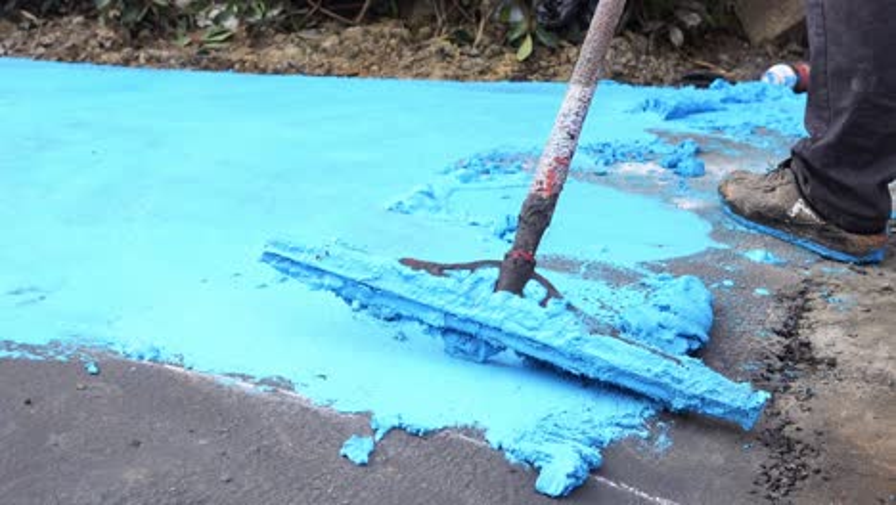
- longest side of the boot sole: 0.26 m
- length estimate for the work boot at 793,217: 0.29 m
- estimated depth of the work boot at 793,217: 2.66 m
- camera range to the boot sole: 2.65 m
